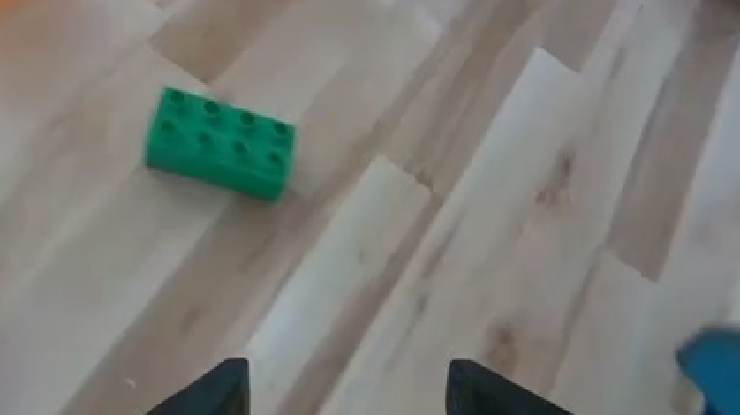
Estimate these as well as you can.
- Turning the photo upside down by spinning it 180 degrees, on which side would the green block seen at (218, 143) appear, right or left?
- right
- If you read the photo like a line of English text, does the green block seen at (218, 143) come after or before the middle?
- before
